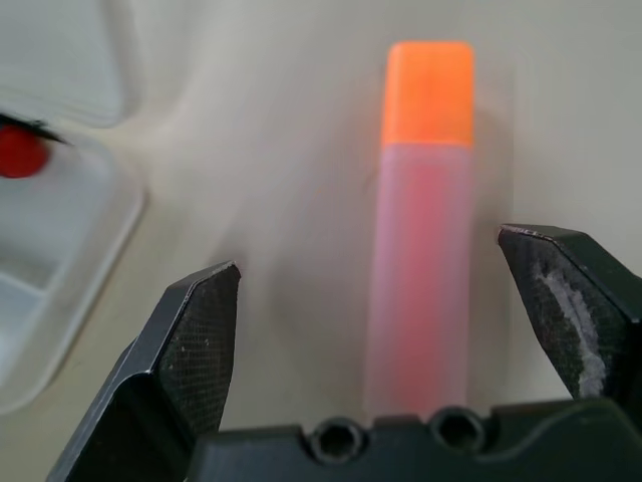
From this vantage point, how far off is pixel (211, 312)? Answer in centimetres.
Around 8.3 cm.
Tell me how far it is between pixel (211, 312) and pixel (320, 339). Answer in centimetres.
That's roughly 3.4 cm.
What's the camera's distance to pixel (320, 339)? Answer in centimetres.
Roughly 10.5 cm from the viewpoint.
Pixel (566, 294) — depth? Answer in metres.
Somewhere near 0.073 m.
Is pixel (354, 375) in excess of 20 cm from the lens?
no
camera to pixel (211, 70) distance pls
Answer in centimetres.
It's roughly 13.1 cm from the lens.
